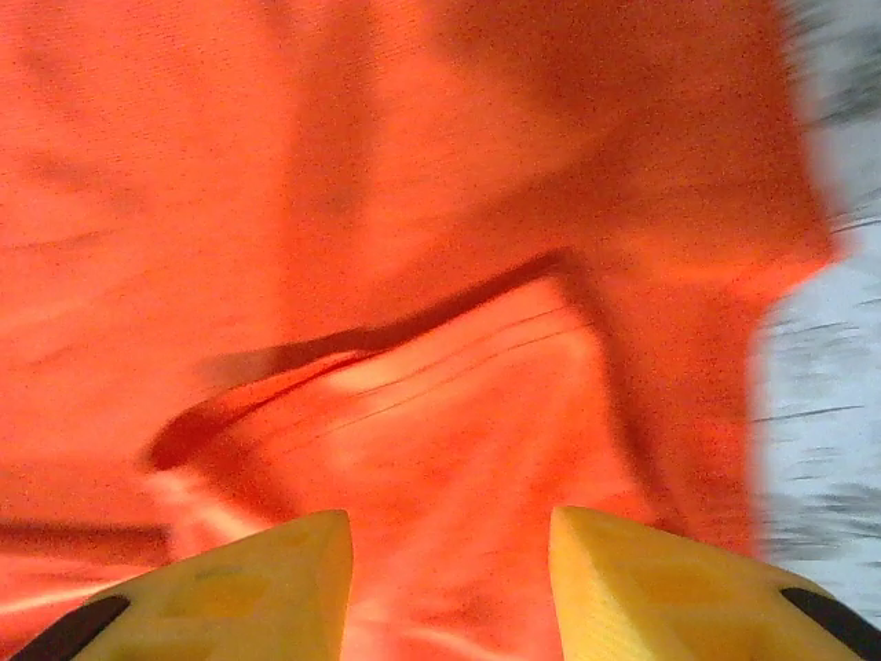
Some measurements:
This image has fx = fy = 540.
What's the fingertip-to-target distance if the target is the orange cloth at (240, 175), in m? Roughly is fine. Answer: 0.13 metres
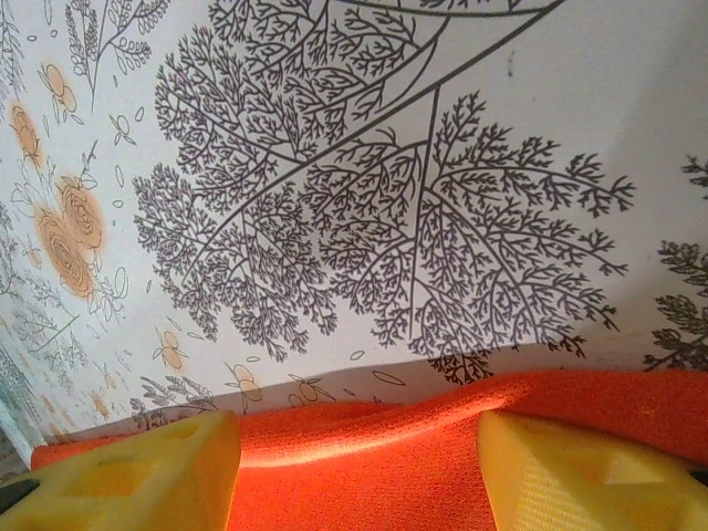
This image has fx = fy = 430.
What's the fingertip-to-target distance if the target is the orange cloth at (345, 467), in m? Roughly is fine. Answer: 0.04 metres
